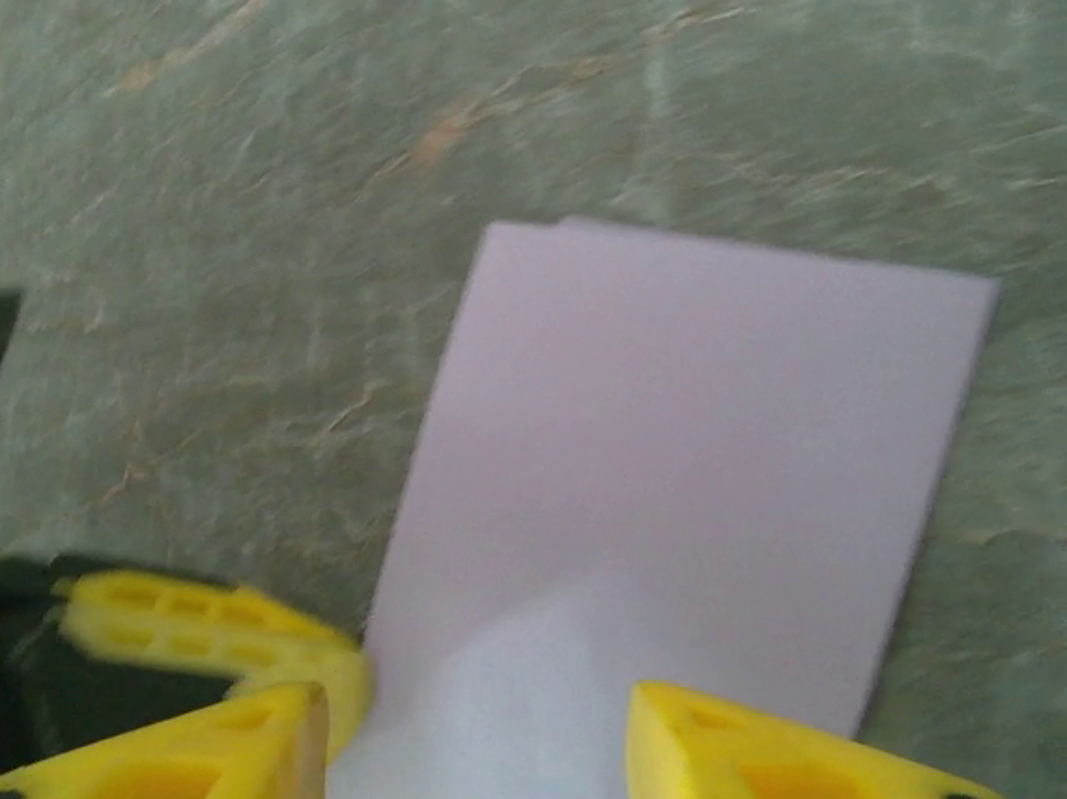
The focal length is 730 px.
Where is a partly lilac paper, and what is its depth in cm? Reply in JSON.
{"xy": [682, 443], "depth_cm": 15.4}
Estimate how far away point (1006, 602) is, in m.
0.122
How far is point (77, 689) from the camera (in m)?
0.124
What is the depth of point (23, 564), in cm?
15.3
